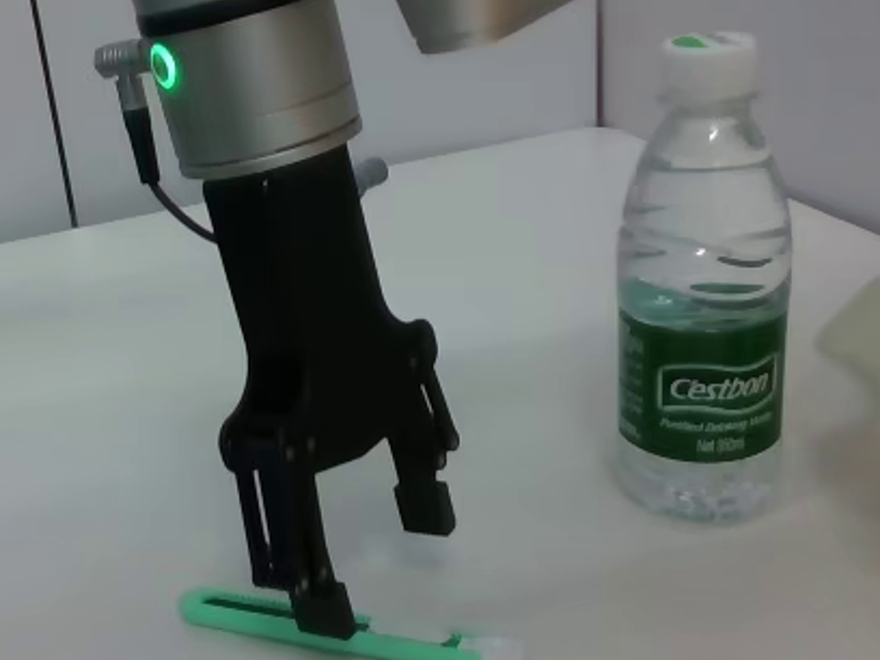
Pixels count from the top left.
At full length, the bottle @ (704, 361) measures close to 178mm.
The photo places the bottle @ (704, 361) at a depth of 465mm.
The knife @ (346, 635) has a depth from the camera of 421mm.
